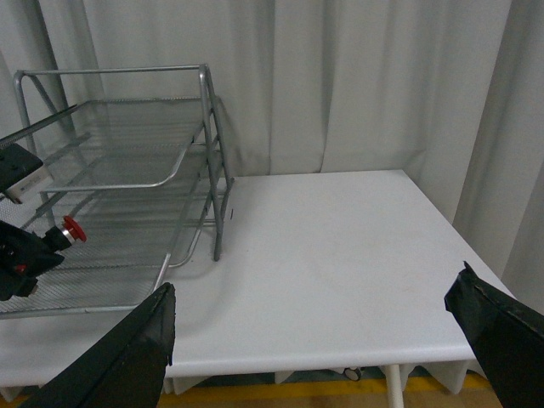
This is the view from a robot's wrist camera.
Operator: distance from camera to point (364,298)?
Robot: 44.6 cm from the camera.
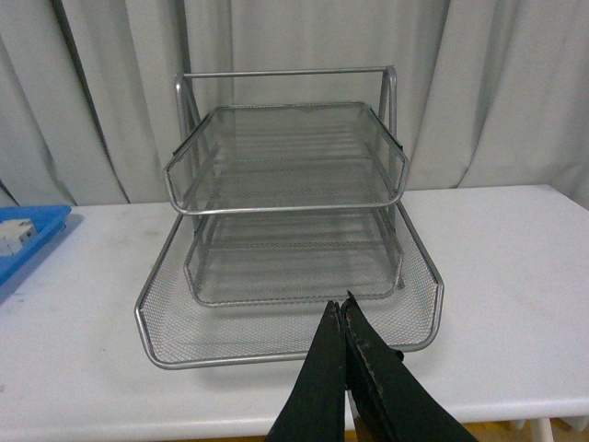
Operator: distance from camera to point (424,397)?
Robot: 6.5 cm from the camera.
